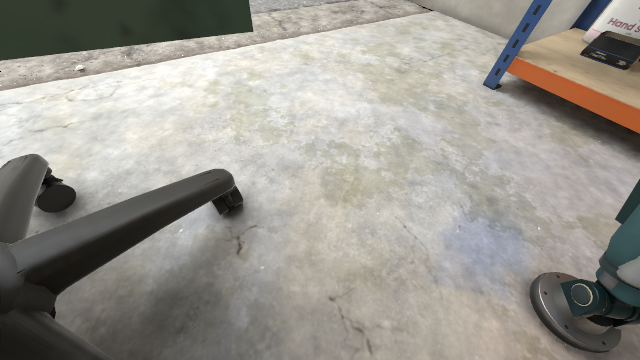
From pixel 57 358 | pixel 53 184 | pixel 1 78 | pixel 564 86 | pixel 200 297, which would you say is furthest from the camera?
pixel 1 78

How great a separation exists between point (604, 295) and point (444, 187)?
0.243 metres

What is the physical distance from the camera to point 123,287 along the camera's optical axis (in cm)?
32.9

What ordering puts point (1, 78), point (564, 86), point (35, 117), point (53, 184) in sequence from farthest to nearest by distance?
point (1, 78) > point (564, 86) > point (35, 117) > point (53, 184)

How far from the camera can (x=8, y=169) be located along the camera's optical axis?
31.7 cm

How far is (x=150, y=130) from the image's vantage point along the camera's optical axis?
53.5 centimetres

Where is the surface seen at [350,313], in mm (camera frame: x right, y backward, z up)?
(41, -322, -180)

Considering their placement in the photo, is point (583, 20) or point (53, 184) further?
point (583, 20)

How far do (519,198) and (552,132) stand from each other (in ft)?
0.955

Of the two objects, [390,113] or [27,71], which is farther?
[27,71]

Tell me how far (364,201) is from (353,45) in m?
0.700

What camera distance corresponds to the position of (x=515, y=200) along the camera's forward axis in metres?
0.459

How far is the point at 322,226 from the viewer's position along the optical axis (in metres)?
0.404

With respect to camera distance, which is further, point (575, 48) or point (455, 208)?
point (575, 48)

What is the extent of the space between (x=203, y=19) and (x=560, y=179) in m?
0.693

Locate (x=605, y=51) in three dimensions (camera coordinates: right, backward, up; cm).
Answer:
(75.8, -63.4, 34.1)

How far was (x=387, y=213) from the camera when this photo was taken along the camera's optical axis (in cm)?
42.6

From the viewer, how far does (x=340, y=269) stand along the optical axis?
35.9 centimetres

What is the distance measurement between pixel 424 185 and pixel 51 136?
0.786 m

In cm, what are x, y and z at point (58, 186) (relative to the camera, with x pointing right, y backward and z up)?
(-41.7, -38.0, -1.0)

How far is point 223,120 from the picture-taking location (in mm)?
570

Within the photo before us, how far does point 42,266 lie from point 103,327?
5.65 inches

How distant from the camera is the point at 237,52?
0.802 metres
